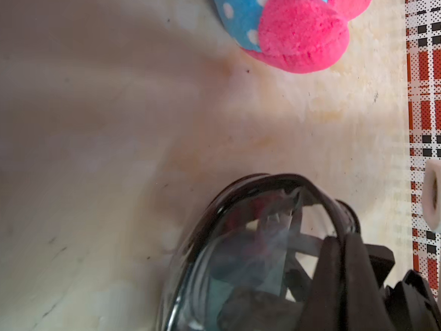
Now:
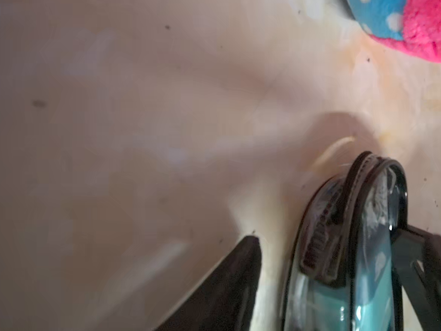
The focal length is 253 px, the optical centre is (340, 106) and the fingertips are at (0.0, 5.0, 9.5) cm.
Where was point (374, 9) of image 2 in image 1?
[237, 25]
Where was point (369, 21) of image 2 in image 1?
[235, 35]
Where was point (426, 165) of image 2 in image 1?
[312, 170]
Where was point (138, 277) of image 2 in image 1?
out of view
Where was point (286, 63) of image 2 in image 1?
[149, 65]
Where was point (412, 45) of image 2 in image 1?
[268, 56]
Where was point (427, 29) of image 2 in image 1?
[276, 44]
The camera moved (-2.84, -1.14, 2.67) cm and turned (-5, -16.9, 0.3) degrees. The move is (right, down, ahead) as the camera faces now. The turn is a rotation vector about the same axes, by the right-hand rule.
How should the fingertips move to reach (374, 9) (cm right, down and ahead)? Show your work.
In image 1: (237, 25)
Lens distortion: small
With the camera's turn undone = (237, 25) rotated by (5, 16.9, -0.3) degrees = (315, 7)
Shift in x = 315 - 374 = -59 px
Pixels from centre = 315 - 340 = -25 px
Depth = (focal length * move right - pixels from centre * move ahead) / shift = (253 * (-2.84) - (-25) * 2.67) / (-59) = (-718.52 - (-66.75)) / (-59) = -651.77 / (-59) = 11.0 cm
Right of the camera: about 1.5 cm
Down from the camera: about -4.0 cm
From the fingertips = (right, down, depth) - fingertips = (1.5, -4.0, 11.0) - (0.0, 5.0, 9.5) = (1.5, -9.0, 1.5) cm
Between the fingers? no
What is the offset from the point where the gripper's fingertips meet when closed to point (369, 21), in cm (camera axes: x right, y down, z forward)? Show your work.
In image 1: (235, 35)
Lens distortion: small
With the camera's turn undone = (235, 35) rotated by (5, 16.9, -0.3) degrees = (313, 17)
Shift in x = 313 - 369 = -56 px
Pixels from centre = 313 - 340 = -27 px
Depth = (focal length * move right - pixels from centre * move ahead) / shift = (253 * (-2.84) - (-27) * 2.67) / (-56) = (-718.52 - (-72.09)) / (-56) = -646.43 / (-56) = 11.5 cm
Right of the camera: about 1.3 cm
Down from the camera: about -3.6 cm
From the fingertips = (right, down, depth) - fingertips = (1.3, -3.6, 11.5) - (0.0, 5.0, 9.5) = (1.3, -8.6, 2.0) cm
Between the fingers? no
